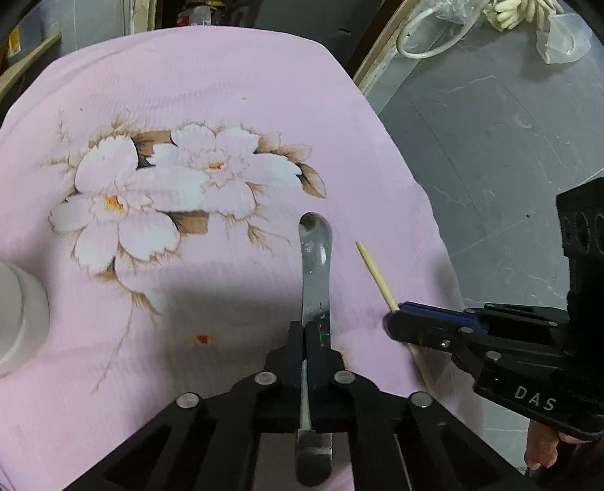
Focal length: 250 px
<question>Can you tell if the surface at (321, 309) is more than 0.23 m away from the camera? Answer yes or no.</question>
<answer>No.</answer>
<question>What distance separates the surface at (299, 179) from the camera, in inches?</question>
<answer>6.7 in.</answer>
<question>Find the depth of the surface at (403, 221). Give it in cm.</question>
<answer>18.6 cm.</answer>
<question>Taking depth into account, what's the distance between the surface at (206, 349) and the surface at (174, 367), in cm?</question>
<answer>1.9 cm.</answer>
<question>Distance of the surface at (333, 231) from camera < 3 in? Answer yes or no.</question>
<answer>No.</answer>
